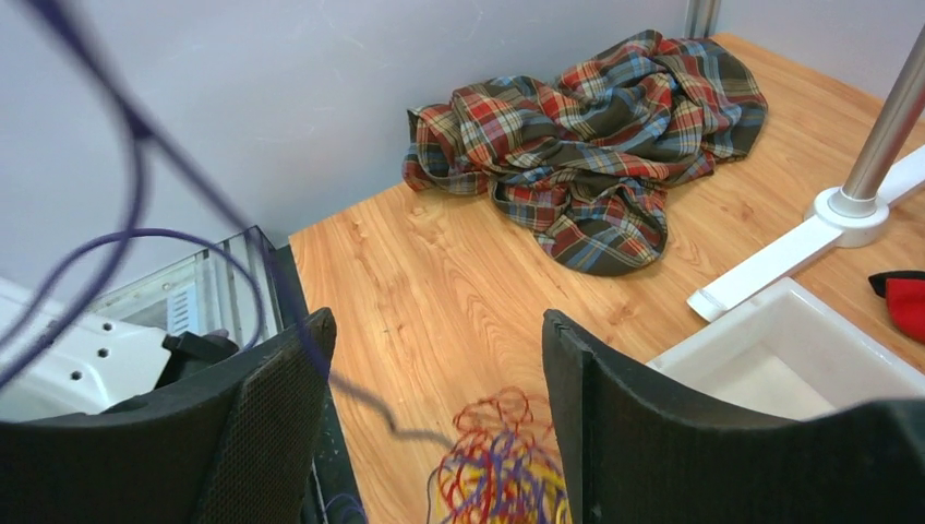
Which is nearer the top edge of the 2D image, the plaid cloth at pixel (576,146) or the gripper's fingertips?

The plaid cloth at pixel (576,146).

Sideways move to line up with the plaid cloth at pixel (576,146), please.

Right 5.1 in.

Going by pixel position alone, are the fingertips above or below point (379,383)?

Above.

